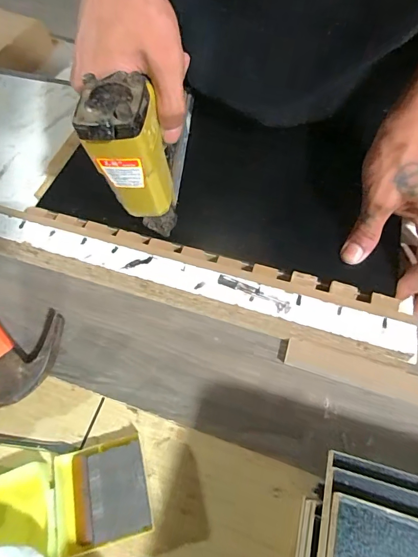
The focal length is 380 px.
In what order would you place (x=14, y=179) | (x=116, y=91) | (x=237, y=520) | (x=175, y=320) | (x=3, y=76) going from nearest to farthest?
(x=116, y=91) < (x=237, y=520) < (x=175, y=320) < (x=14, y=179) < (x=3, y=76)

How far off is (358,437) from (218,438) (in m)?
0.105

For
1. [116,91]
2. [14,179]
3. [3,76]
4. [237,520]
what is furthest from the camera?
[3,76]

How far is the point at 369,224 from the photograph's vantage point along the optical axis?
1.022ft

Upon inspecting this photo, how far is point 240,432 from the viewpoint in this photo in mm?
309

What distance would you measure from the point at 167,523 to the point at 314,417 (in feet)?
0.426

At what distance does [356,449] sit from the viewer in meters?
0.297

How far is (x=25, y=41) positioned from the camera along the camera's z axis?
1593mm

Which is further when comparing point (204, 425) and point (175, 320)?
point (175, 320)

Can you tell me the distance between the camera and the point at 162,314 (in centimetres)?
34.9

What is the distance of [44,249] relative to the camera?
1.109ft

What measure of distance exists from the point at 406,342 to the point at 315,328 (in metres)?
0.065

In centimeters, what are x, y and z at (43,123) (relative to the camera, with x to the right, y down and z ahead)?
(-20.8, -19.5, 46.3)

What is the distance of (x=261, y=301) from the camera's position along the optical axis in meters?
0.305

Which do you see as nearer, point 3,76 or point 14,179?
point 14,179

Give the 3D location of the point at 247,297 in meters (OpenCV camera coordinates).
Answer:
(0.030, 0.014, 0.308)

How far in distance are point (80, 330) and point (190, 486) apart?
0.154 m

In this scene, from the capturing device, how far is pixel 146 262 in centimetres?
32.4

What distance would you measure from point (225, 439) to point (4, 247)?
0.860ft

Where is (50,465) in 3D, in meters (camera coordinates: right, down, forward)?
(-0.121, 0.142, 0.308)

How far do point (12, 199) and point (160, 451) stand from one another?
0.294m

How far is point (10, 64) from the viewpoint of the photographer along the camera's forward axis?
1.552m

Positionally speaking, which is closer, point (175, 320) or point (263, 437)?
point (263, 437)
